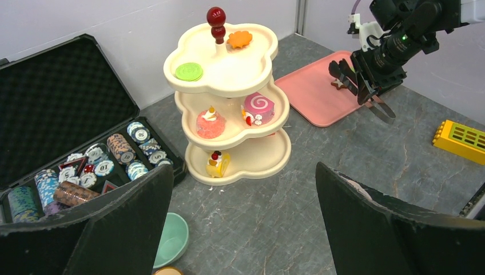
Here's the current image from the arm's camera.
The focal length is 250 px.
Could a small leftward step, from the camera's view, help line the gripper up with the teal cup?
yes
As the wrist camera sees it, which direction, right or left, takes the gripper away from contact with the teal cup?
right
